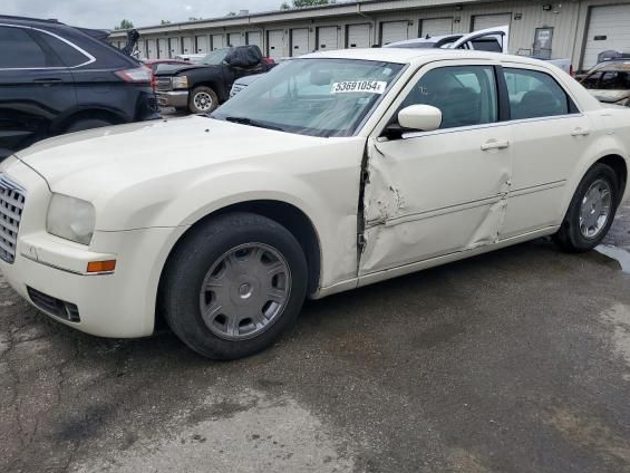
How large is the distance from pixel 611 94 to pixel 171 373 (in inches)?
492

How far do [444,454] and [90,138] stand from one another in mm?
2541

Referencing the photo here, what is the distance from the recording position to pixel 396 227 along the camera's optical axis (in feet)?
11.7

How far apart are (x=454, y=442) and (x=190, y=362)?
1414 millimetres

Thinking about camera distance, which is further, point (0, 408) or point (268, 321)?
point (268, 321)

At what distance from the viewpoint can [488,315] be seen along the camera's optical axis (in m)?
3.85

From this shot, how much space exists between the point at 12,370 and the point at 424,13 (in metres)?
24.1

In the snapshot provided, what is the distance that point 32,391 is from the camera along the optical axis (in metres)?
2.89

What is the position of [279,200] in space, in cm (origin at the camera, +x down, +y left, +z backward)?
(-18, 18, -312)

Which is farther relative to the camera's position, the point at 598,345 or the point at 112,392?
the point at 598,345

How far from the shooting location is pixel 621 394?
2.95 m

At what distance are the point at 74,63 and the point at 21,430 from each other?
15.5 feet

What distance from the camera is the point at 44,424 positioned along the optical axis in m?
2.64

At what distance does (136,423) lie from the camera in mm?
2664

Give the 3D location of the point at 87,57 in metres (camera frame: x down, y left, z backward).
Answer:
(-1.88, 2.38, -6.43)

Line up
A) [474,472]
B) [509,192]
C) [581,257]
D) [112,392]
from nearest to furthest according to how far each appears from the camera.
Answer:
[474,472] → [112,392] → [509,192] → [581,257]

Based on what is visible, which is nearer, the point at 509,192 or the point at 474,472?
the point at 474,472

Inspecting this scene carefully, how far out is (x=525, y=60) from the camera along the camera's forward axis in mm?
4463

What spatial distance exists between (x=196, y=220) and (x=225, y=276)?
0.36 m

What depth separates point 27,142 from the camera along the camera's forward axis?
6176 mm

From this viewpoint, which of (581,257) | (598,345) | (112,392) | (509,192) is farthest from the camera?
(581,257)

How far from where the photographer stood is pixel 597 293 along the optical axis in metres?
4.23

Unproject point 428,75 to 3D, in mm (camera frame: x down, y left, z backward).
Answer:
(-1000, -706, -3787)
